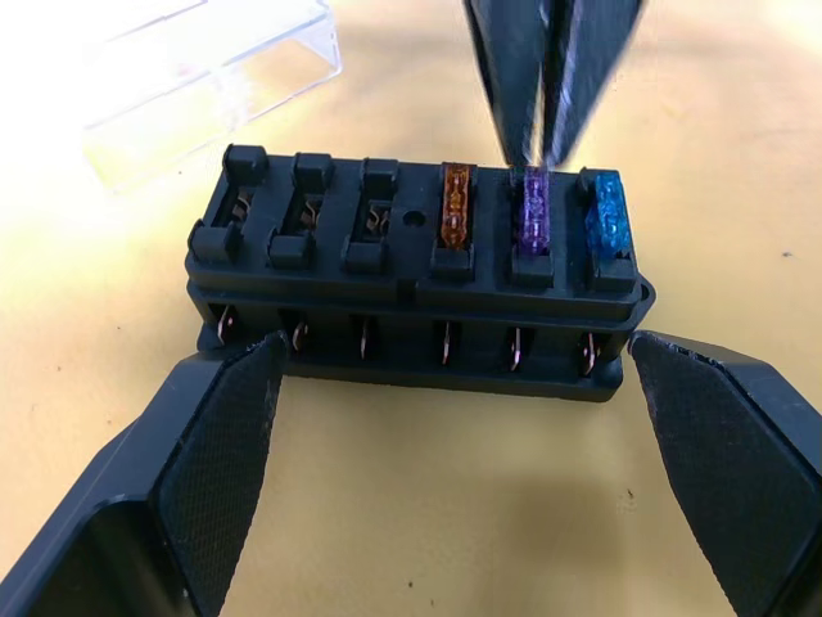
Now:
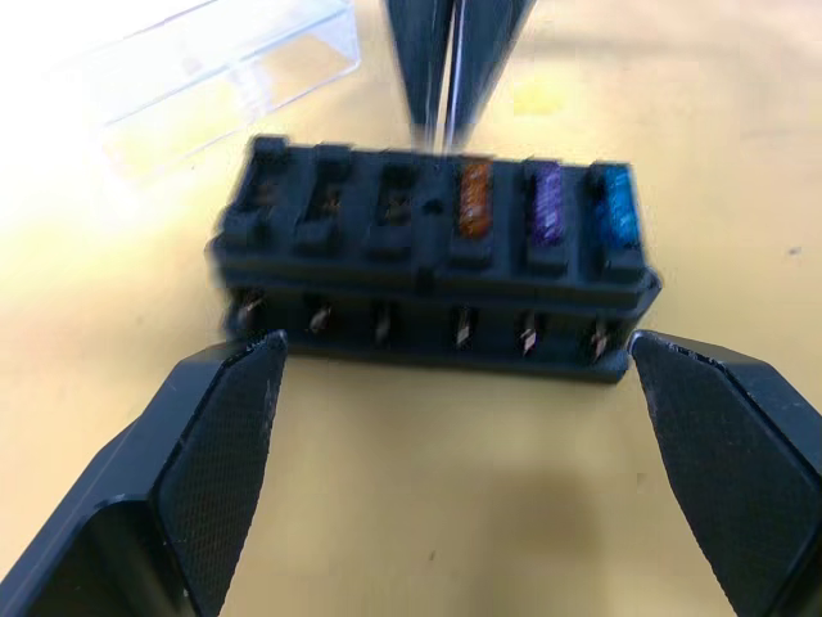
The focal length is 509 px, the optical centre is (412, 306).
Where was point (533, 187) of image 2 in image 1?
[520, 194]
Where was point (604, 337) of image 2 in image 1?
[595, 351]
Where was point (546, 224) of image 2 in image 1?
[533, 233]
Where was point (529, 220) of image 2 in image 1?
[516, 230]
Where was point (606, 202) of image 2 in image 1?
[596, 210]
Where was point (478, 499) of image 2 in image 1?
[471, 517]
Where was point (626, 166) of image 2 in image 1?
[617, 172]
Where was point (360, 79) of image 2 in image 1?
[345, 84]
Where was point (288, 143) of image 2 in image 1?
[265, 152]
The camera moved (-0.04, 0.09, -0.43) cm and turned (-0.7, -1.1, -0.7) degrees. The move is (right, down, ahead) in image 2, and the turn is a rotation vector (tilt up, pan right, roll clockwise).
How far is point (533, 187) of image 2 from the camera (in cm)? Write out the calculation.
Same point in image 1: (520, 194)
Lens distortion: small
With the camera's turn undone = (520, 194) rotated by (0.7, 1.1, 0.7) degrees = (532, 188)
Parallax in x = 532 - 533 = -1 px, too small to triangulate
Depth ≈ 11.7 cm
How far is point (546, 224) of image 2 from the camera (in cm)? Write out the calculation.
Same point in image 1: (533, 233)
Lens distortion: small
With the camera's turn undone = (533, 233) rotated by (0.7, 1.1, 0.7) degrees = (545, 228)
Parallax in y = 228 - 224 = 4 px, too small to triangulate
Depth ≈ 11.0 cm
